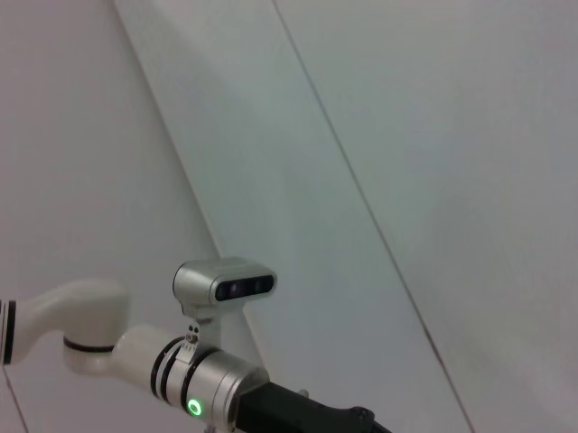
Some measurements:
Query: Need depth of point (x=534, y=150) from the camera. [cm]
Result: The distance from the camera to point (x=534, y=150) is 55.5 centimeters.
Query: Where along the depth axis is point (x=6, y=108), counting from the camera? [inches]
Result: In this image, the depth of point (x=6, y=108) is roughly 35.7 inches.
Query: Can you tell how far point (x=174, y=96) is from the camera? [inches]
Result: Point (x=174, y=96) sits 41.5 inches from the camera.
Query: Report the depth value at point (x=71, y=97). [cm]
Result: The z-distance from the camera to point (x=71, y=97) is 98.2 centimeters.
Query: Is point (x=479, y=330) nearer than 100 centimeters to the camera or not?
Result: yes
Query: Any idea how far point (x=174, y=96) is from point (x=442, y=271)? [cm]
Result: A straight line from point (x=174, y=96) to point (x=442, y=271) would be 63.5 centimeters long.
